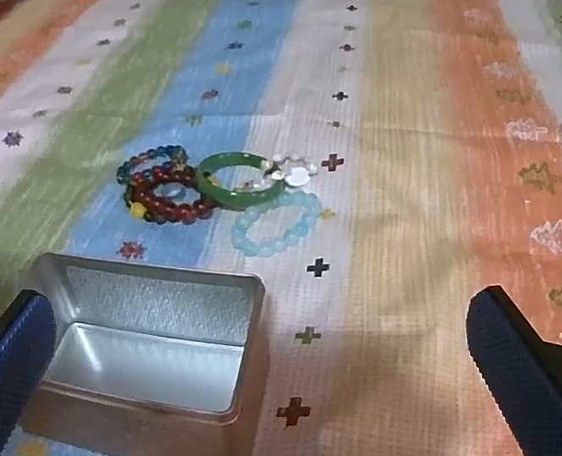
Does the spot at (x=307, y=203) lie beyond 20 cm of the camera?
yep
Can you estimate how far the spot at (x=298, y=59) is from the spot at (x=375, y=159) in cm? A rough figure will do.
approximately 21 cm
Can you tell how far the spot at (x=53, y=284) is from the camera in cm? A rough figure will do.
approximately 31 cm
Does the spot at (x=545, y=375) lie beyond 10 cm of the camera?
nope
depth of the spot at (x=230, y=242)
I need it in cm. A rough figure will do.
approximately 39 cm
